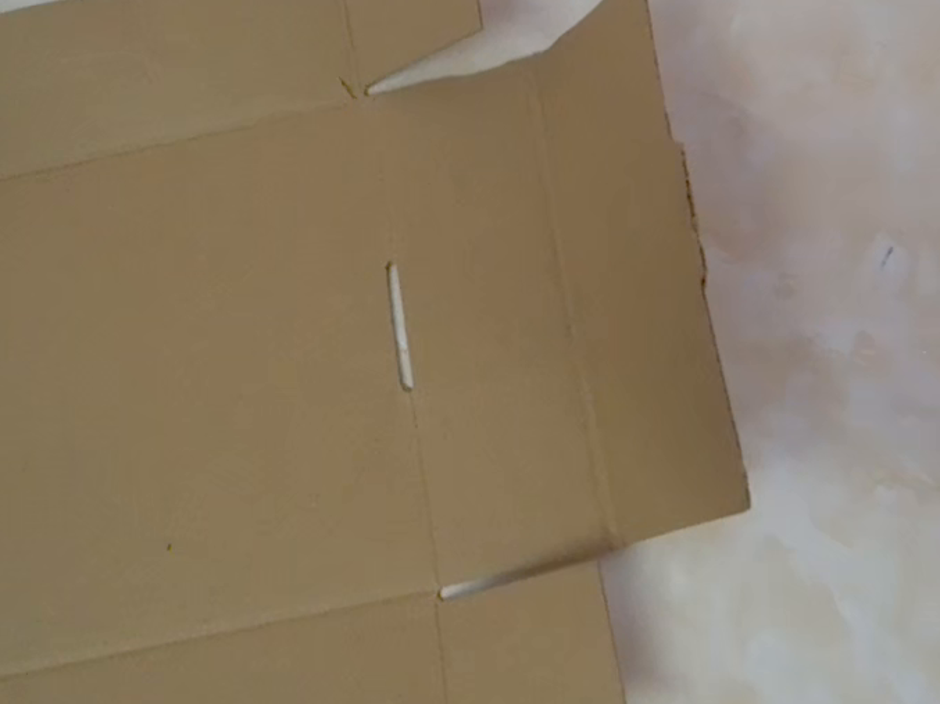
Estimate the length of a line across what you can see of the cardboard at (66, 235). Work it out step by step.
Physical size ~ 20.5 cm
Edge pixels: (22, 10), (147, 645)
Apparent size = sqrt((147 - 22)**2 + (645 - 10)**2) = 647 px
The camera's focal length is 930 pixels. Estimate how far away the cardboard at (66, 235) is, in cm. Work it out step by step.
Depth = focal length * physical size / apparent size = 930 * 20.5 / 647 = 29.5 cm
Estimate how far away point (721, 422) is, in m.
0.238
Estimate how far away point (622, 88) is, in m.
0.270
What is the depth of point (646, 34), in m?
0.263
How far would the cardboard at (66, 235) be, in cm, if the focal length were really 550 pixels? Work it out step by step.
Depth = focal length * physical size / apparent size = 550 * 20.5 / 647 = 17.4 cm
